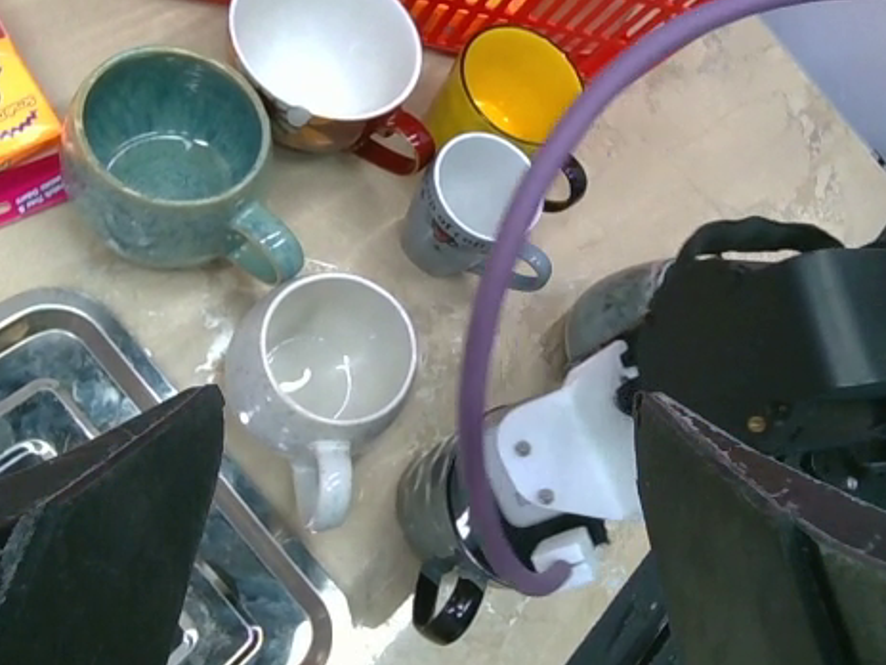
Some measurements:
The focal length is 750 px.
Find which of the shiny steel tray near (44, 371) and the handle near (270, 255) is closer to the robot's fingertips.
The handle

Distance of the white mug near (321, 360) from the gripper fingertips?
11.6 inches

